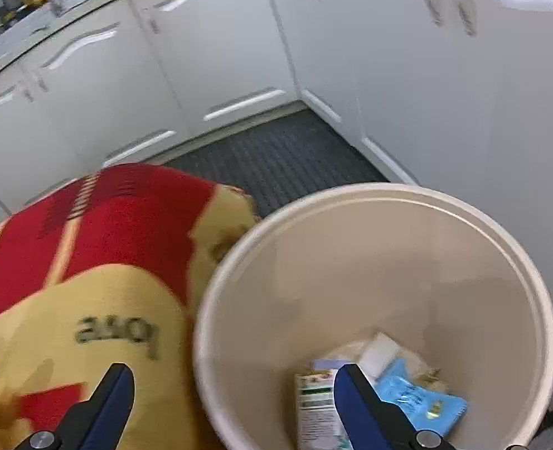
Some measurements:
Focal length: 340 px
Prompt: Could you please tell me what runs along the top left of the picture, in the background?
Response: White cabinets with raised panels

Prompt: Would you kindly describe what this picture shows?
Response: A round, pale container holding a few small packages sits beside a red and yellow item with lettering on it, with white cabinets and a dark ribbed floor covering behind, and dark gripper fingers at the bottom edge.

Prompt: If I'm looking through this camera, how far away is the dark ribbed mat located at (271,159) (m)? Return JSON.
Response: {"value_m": 1.201}

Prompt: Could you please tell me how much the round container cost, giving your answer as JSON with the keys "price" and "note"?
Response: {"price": null, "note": "The price of the container can't be told from the photo."}

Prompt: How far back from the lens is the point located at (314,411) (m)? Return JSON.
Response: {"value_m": 0.338}

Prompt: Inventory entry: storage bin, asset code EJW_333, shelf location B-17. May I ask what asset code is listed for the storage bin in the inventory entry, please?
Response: The asset code listed for the storage bin is EJW_333.

